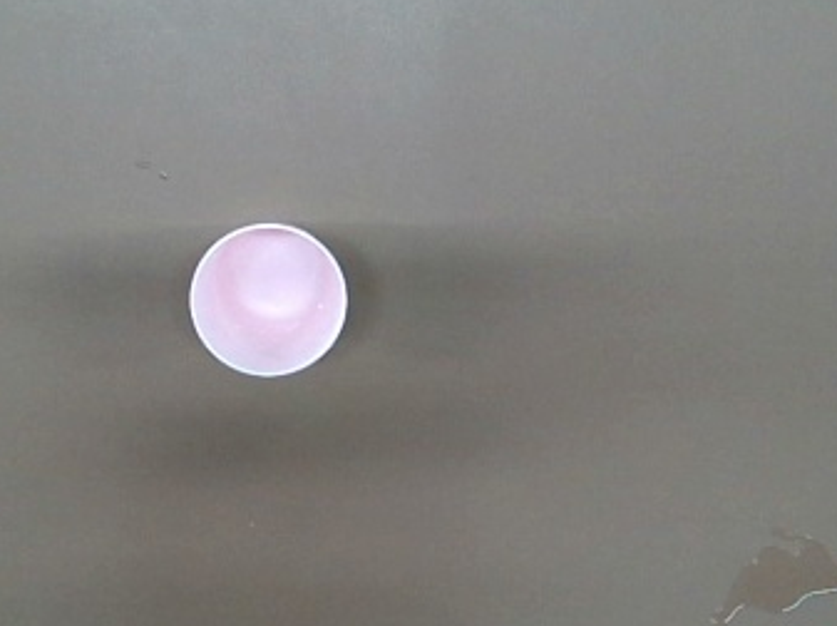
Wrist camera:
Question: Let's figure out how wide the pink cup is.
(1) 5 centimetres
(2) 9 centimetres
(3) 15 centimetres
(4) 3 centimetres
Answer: 2

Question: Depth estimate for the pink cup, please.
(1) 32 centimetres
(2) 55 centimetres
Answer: 2

